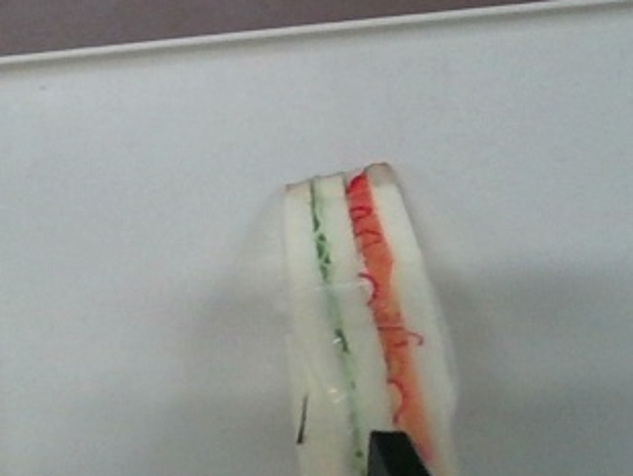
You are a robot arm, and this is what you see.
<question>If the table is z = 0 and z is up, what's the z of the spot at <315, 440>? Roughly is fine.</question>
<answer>6 centimetres</answer>
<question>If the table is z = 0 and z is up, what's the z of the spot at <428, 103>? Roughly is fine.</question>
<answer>0 centimetres</answer>
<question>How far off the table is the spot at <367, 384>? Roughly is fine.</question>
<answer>7 centimetres</answer>
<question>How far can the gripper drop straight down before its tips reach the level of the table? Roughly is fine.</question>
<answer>19 centimetres</answer>
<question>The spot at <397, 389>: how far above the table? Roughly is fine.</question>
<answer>7 centimetres</answer>
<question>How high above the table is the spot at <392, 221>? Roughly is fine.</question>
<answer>2 centimetres</answer>
